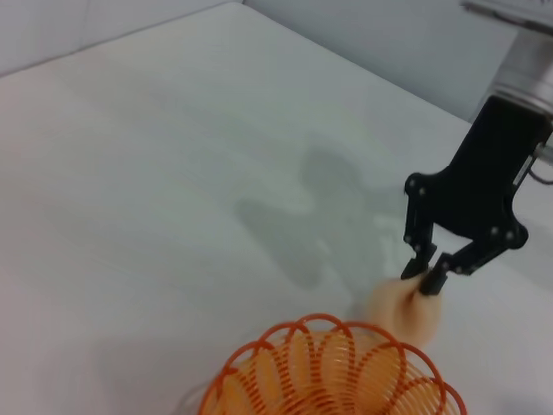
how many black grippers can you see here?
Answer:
There is one black gripper.
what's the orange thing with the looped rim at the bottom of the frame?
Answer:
a woven basket
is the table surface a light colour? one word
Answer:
Yes
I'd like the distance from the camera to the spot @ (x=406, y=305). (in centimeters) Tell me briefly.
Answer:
Around 46.5 centimeters.
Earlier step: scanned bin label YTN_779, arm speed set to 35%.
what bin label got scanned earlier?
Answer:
YTN_779
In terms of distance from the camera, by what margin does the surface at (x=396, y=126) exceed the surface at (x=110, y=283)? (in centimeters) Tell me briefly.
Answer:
39.3 centimeters, approximately.
